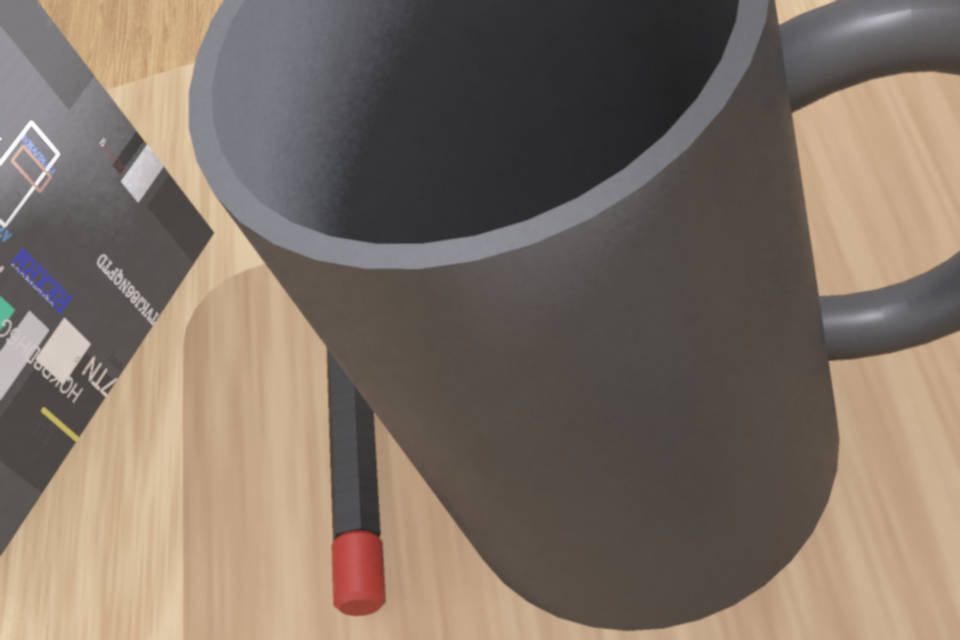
[request] What's the range from the camera to the spot at pixel (493, 8)?
[reply] 18.3 cm
[request] For the log: distance between the spot at pixel (864, 41) and the spot at pixel (274, 136)?
[reply] 7.2 cm
[request] Which of the spot at pixel (339, 268) and the spot at pixel (882, 277) is the camera farther from?
[reply] The spot at pixel (882, 277)
